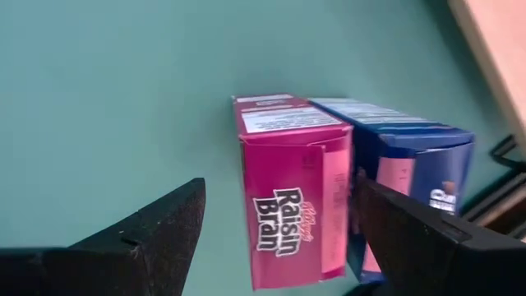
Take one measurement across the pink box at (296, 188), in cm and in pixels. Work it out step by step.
Physical size ≈ 4.7 cm
Edge pixels: (244, 194), (349, 183)
Apparent size = √((349 - 244)² + (194 - 183)²) = 106 px
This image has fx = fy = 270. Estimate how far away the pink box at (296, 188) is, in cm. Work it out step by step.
Depth = focal length · physical size / apparent size = 270 · 4.7 / 106 = 12.0 cm
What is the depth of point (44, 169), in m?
0.220
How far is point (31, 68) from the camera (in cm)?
19.6
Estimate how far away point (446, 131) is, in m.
0.118
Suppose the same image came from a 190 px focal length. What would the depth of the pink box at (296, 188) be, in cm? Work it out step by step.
Depth = focal length · physical size / apparent size = 190 · 4.7 / 106 = 8.4 cm
